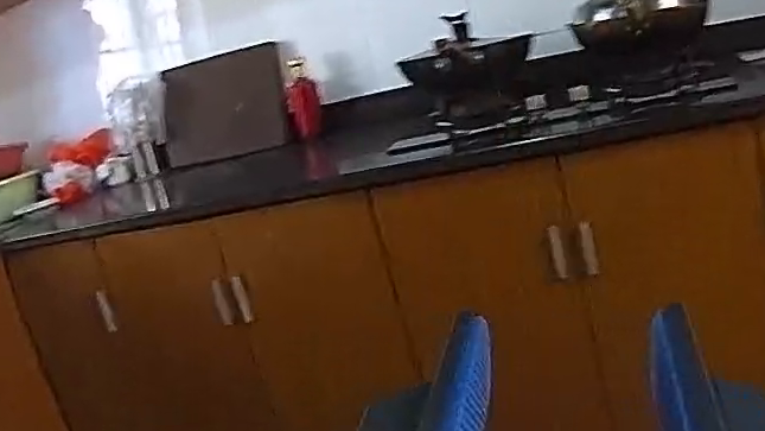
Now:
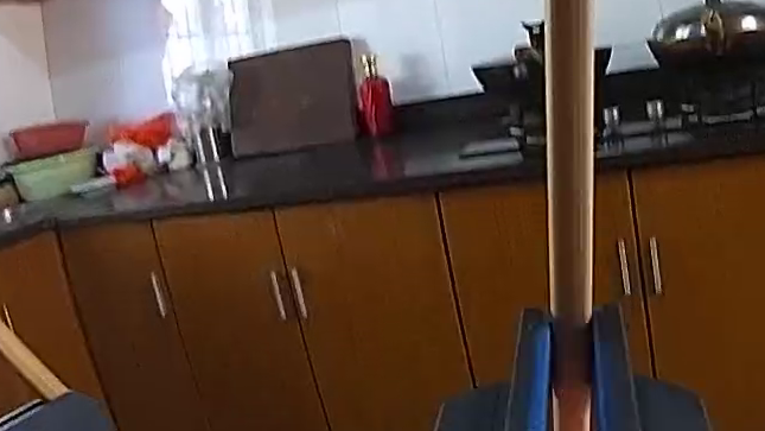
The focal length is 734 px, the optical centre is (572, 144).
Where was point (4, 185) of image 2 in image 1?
out of view
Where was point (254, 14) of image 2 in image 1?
[185, 24]
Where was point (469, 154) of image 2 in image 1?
[398, 149]
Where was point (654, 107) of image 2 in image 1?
[579, 91]
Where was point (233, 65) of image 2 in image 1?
[165, 76]
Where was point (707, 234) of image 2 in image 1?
[637, 214]
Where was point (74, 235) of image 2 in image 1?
[20, 259]
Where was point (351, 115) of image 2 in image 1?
[282, 119]
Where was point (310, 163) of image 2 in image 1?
[244, 169]
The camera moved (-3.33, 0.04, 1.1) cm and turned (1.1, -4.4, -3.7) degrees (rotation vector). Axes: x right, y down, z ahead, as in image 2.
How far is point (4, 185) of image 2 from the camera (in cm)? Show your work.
In image 1: out of view, so can't triangulate
Estimated depth ≈ 188.6 cm
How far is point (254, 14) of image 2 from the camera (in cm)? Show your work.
In image 1: (185, 24)
Lens distortion: too large to triangulate
Estimated depth ≈ 205.2 cm
